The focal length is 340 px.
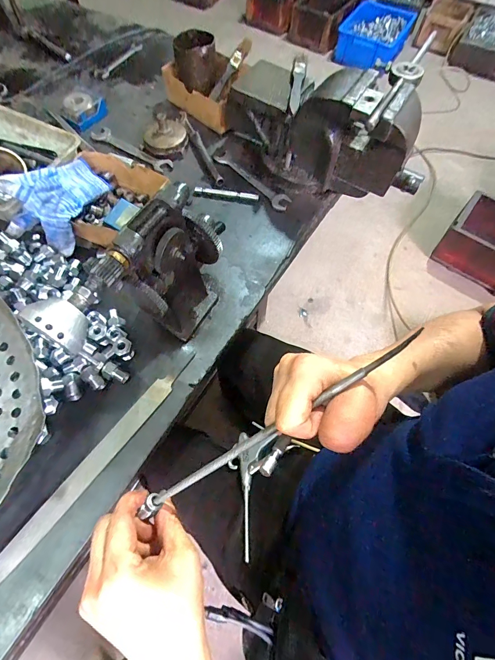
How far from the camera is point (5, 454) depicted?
335 mm

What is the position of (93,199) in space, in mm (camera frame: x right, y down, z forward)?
(-233, -198, 514)

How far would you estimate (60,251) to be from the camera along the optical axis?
0.492m

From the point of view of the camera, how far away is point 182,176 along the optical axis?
59.1 centimetres

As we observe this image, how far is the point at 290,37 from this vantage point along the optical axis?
1.822 meters

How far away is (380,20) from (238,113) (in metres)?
1.941

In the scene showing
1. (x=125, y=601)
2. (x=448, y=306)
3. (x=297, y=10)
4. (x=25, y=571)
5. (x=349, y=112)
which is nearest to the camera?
(x=125, y=601)

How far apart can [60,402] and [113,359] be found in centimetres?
7.6

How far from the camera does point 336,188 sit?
1.938 feet

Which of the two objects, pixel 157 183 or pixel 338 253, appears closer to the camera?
pixel 157 183

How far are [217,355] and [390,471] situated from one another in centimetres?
24.8

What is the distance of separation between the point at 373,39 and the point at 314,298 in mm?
1674

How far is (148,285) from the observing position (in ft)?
1.158

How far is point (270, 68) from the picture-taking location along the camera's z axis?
0.549 metres

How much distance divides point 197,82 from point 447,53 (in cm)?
206.0

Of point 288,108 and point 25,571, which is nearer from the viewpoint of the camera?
point 25,571

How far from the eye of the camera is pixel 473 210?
1.201 metres

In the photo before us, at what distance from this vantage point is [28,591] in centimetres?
33.4

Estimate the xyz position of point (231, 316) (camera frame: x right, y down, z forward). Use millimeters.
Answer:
(-23, -19, 479)

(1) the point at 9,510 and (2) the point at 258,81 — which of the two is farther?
(2) the point at 258,81

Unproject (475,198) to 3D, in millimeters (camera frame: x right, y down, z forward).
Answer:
(811, -468, 1205)

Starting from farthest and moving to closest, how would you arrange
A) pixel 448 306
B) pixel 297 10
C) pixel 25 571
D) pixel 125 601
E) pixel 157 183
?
1. pixel 297 10
2. pixel 448 306
3. pixel 157 183
4. pixel 25 571
5. pixel 125 601

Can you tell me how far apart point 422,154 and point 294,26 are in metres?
0.944
